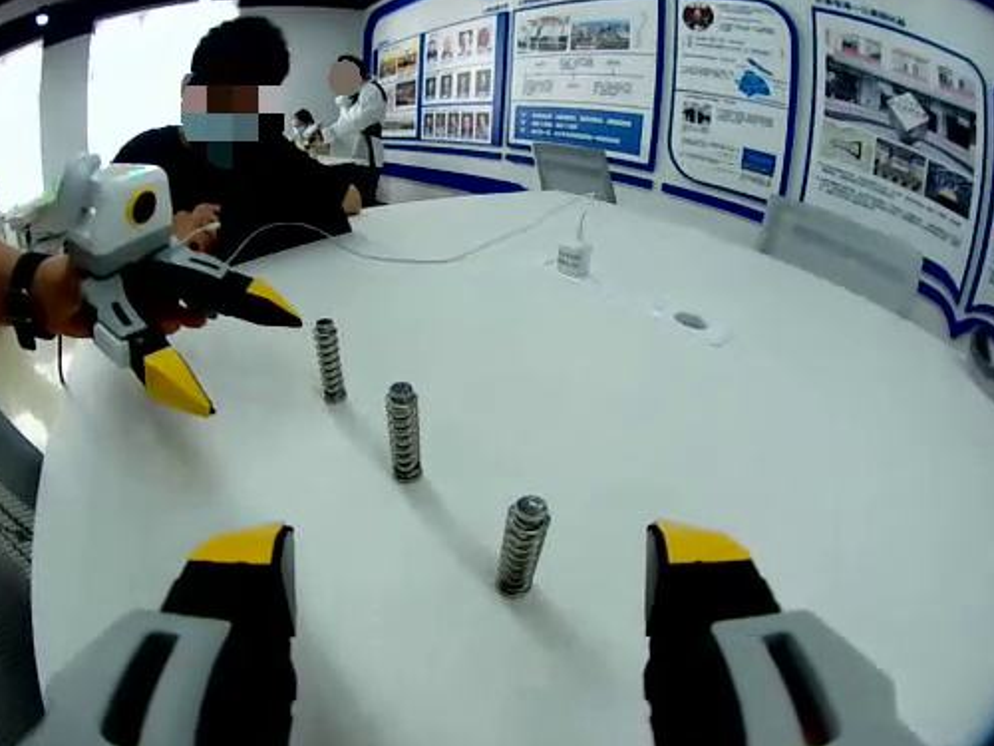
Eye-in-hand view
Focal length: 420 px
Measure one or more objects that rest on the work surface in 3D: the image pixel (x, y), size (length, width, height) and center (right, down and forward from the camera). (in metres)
1. metal spring bolt: [529, 518], [0.015, 0.009, 0.057], [0.009, 0.072, 0.154] m
2. metal spring bolt: [402, 418], [0.016, 0.008, 0.055], [-0.046, 0.033, 0.207] m

